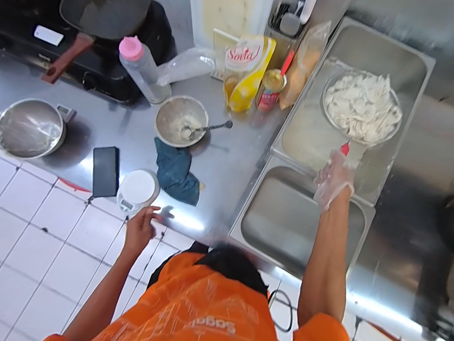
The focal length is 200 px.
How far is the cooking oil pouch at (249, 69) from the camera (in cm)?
62.8
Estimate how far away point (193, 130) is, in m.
0.635
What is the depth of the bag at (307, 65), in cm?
63.6
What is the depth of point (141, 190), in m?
0.644
